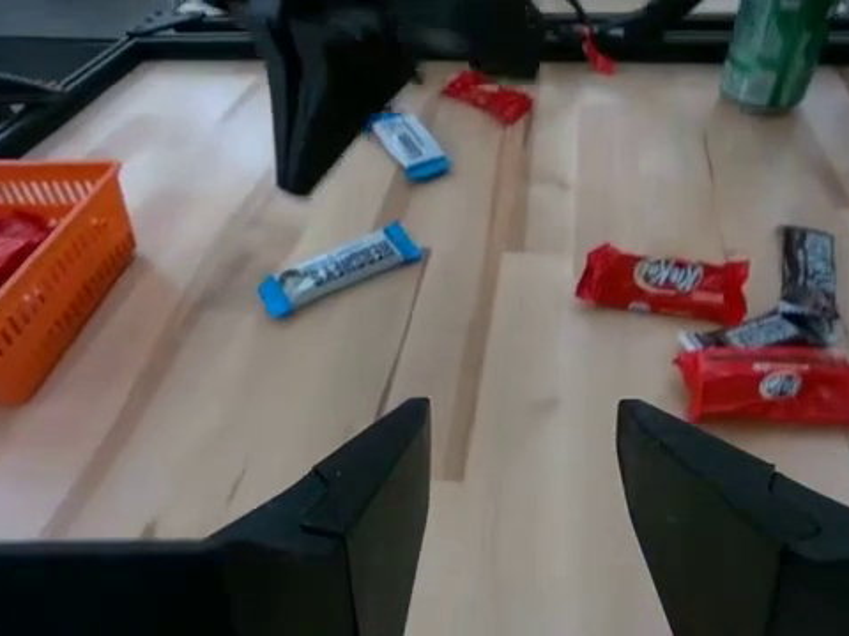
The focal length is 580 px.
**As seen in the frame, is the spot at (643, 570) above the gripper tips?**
No.

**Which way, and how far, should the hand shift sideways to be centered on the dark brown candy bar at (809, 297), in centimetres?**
16.6 centimeters right.

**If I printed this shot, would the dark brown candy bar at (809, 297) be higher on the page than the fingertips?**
Yes.

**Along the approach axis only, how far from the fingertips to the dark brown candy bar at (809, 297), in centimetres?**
19.1 centimeters.

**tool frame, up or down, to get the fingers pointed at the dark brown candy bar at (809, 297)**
Down.

